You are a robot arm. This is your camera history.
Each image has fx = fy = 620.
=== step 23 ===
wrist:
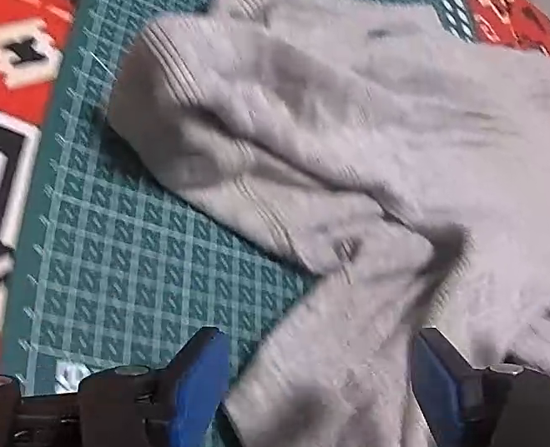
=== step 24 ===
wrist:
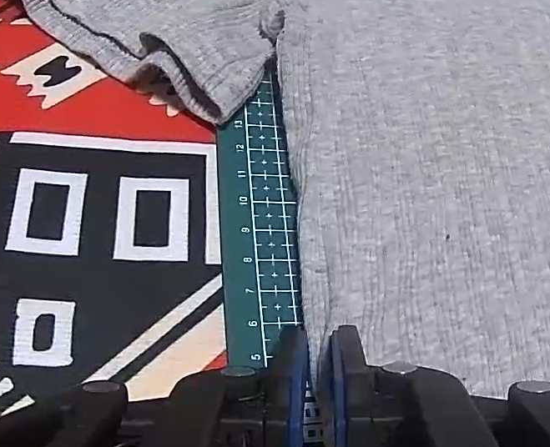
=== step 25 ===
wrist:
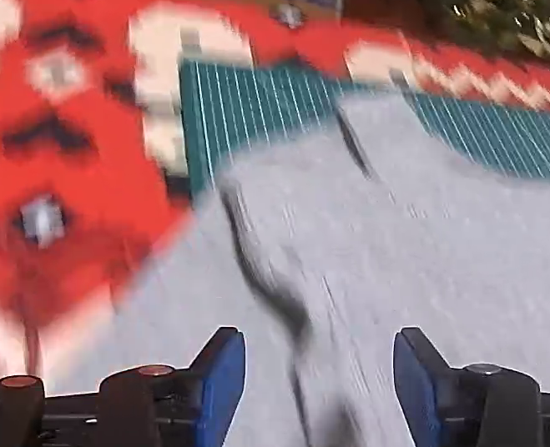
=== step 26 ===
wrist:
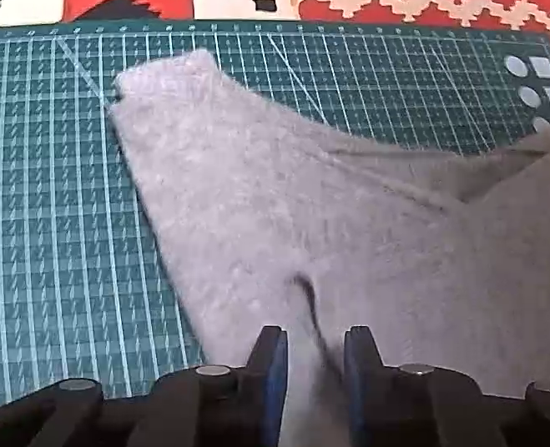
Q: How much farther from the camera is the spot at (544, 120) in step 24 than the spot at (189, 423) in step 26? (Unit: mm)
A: 158 millimeters
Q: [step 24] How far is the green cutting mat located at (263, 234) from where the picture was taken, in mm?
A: 195 millimeters
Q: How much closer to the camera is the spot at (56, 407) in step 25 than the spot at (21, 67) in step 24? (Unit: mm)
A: 116 millimeters
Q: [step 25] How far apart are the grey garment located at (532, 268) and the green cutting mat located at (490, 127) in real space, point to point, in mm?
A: 120 millimeters
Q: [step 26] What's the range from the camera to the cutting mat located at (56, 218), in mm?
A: 216 millimeters
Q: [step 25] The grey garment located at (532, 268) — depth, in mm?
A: 284 millimeters
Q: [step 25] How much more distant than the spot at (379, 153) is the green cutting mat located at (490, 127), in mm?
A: 74 millimeters
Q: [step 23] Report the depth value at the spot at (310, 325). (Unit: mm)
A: 230 millimeters
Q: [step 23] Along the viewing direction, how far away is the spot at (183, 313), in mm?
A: 206 millimeters
